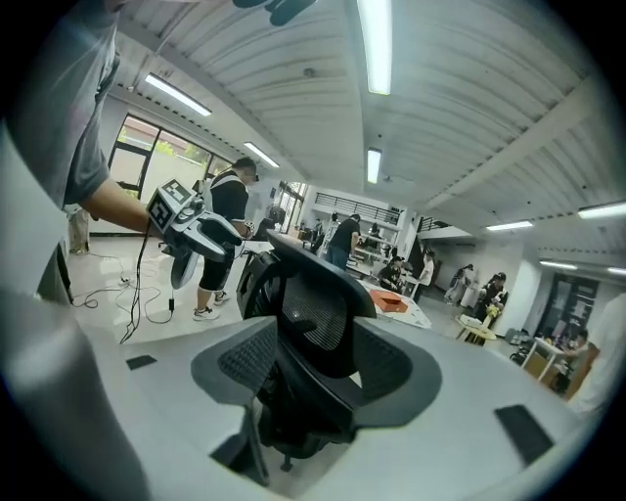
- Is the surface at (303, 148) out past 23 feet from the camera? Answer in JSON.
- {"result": false}
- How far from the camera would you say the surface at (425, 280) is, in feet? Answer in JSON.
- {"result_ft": 10.6}
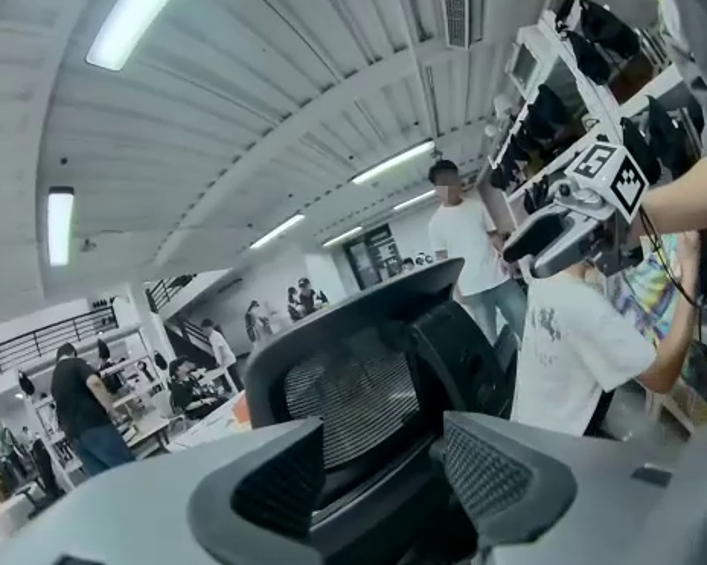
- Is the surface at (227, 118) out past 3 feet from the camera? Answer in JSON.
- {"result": true}
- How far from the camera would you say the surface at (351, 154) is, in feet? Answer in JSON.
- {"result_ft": 10.2}
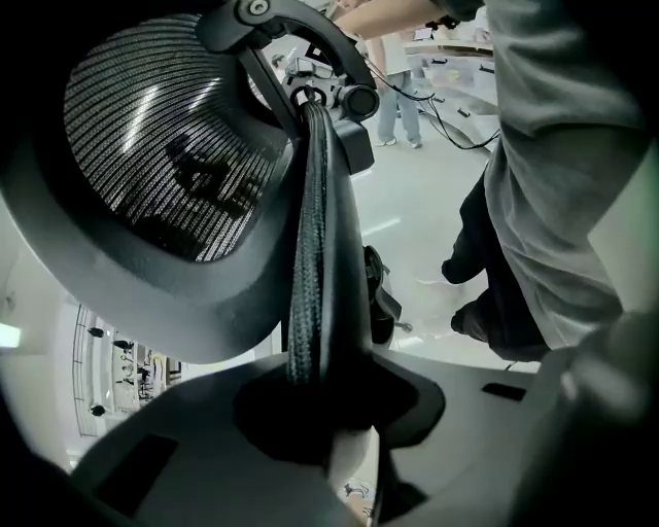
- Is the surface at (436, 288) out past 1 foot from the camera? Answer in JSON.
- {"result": true}
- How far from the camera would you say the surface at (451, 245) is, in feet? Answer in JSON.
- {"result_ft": 3.1}
